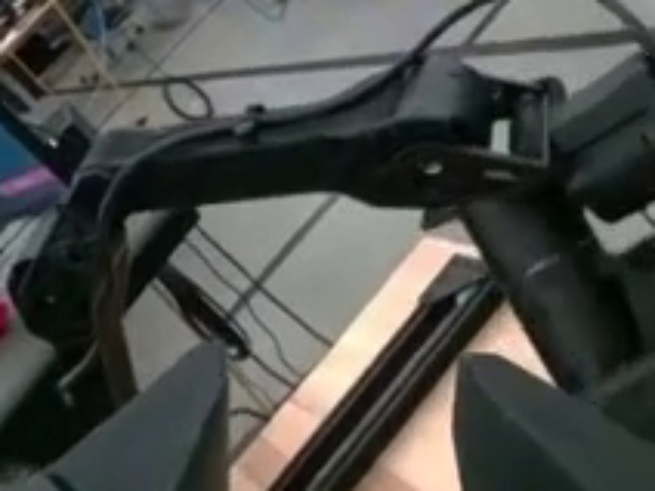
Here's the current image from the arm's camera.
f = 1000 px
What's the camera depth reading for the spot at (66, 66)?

18.2 ft

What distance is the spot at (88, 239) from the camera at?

1.9 ft

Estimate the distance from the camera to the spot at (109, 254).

2.0 ft

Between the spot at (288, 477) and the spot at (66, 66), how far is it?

16.4 ft

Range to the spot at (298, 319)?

10.1 ft

